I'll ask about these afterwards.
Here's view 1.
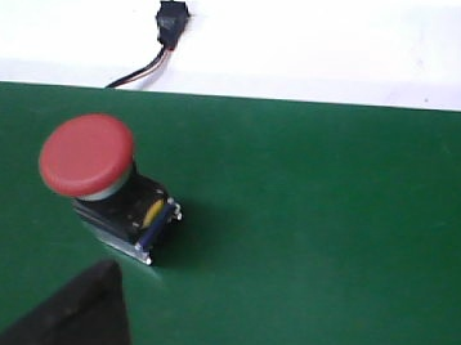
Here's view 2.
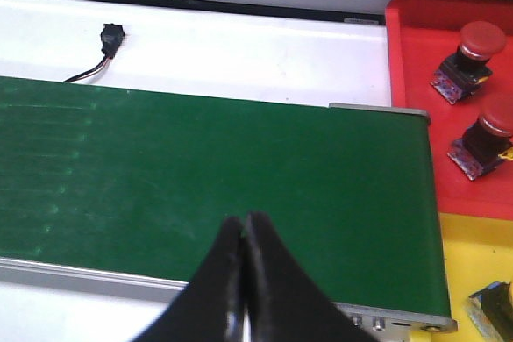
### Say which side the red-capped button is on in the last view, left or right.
Right.

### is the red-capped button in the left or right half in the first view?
Left.

